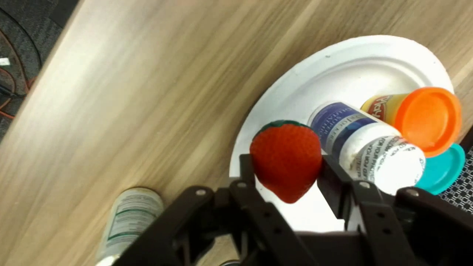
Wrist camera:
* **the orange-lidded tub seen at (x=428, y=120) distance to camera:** 0.20 meters
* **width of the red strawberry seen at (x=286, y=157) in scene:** 0.04 meters
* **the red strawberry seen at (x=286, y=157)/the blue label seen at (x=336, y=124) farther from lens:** The blue label
